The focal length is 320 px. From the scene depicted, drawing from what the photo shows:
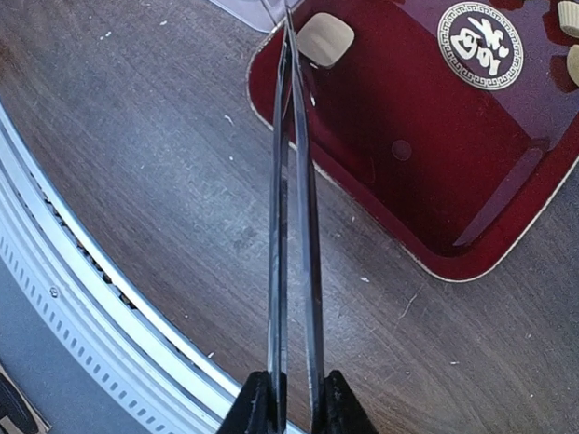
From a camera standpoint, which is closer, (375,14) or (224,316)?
(375,14)

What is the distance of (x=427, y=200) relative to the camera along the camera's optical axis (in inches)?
6.29

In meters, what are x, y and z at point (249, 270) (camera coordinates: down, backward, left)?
(0.032, -0.188, 0.024)

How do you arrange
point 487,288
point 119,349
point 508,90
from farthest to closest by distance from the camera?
point 119,349
point 487,288
point 508,90

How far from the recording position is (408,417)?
7.36 inches

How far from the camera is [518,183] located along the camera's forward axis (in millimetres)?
147

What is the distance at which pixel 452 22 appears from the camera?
138mm

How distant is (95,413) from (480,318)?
1.205 ft

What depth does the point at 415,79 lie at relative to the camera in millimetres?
149

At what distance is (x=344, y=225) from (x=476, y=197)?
0.253 ft

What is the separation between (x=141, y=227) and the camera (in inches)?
7.79

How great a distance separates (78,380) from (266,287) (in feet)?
0.791

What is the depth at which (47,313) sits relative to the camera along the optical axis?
9.18 inches

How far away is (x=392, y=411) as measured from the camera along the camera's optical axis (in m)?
0.188

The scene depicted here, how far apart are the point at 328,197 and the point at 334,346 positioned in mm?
94

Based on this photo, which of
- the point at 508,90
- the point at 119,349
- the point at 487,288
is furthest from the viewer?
the point at 119,349

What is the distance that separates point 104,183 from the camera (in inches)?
7.79

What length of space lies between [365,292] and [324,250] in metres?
0.035

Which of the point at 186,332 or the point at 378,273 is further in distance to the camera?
the point at 186,332

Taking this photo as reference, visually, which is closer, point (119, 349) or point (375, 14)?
point (375, 14)

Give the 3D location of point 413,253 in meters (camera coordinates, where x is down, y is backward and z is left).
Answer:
(0.018, -0.148, -0.061)

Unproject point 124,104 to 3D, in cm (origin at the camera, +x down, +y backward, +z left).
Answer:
(-7.6, -18.5, 11.2)

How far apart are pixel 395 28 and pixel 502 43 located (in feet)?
0.214
